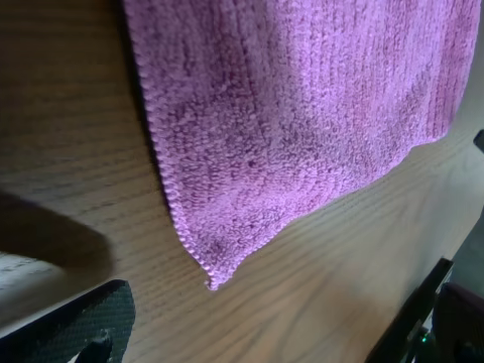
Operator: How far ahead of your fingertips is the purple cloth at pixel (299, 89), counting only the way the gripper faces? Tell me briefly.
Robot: It's 0.071 m.
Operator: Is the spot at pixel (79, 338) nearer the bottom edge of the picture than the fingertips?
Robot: Yes.
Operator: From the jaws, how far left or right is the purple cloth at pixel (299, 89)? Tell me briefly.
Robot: Just about 0.009 m right.
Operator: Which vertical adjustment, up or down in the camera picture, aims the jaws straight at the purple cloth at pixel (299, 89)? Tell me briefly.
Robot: The gripper should go up.
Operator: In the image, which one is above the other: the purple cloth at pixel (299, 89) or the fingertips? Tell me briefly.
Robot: In the image, the purple cloth at pixel (299, 89) is above the fingertips.
